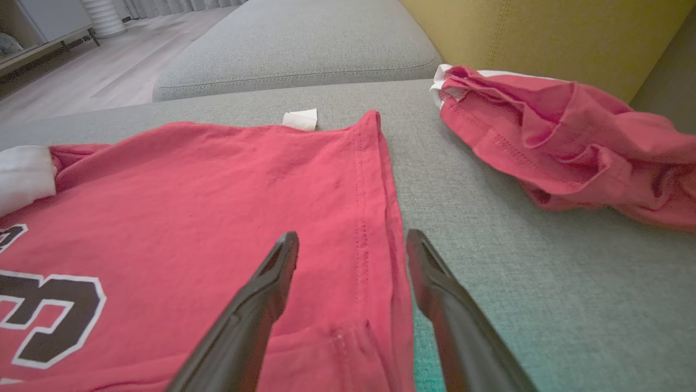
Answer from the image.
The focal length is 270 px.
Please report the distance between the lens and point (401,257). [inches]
5.2 inches
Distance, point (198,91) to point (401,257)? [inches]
19.2 inches
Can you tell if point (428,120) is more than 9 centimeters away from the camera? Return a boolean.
true
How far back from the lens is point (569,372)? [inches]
4.0 inches
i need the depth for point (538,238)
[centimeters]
14.1 centimeters
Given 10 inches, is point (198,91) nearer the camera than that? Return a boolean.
false
